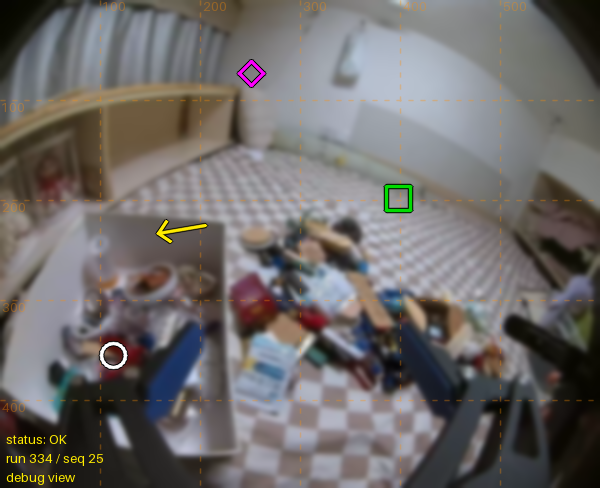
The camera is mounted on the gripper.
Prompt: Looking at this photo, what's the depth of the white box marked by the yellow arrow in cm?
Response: 31.8 cm

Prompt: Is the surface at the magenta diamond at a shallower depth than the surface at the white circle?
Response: No

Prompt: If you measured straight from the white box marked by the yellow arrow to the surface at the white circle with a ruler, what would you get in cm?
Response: 20.0 cm

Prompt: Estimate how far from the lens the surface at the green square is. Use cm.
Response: 102.7 cm

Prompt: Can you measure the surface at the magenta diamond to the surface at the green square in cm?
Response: 109.8 cm

